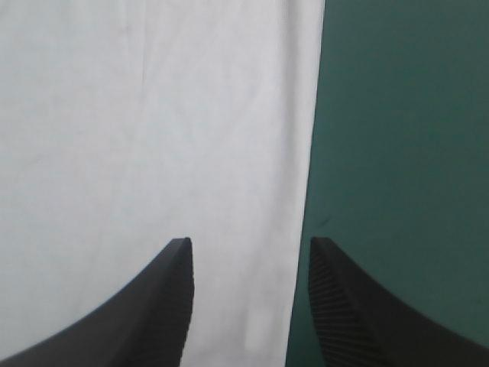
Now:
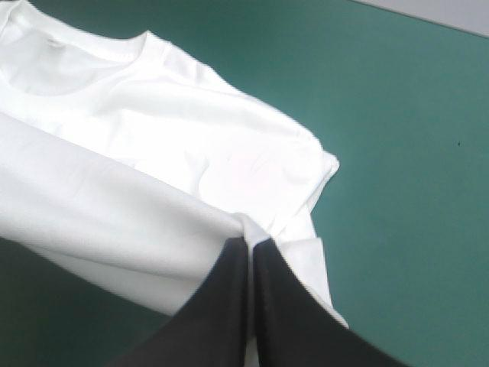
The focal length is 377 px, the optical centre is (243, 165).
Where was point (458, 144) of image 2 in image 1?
out of view
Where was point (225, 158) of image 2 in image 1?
out of view
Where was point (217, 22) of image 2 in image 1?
out of view
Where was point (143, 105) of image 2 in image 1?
out of view
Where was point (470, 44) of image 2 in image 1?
out of view
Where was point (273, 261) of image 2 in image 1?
on the gripper
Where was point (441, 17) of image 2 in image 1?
out of view
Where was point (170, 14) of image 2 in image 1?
out of view
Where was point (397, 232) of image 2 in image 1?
out of view
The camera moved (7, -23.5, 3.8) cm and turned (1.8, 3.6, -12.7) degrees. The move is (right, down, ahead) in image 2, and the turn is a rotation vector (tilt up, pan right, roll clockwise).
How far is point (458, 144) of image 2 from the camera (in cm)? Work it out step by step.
In image 1: out of view, so can't triangulate
Depth by eye: about 34.1 cm
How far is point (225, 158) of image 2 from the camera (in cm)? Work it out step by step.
In image 1: out of view, so can't triangulate
Depth by eye: about 31.9 cm
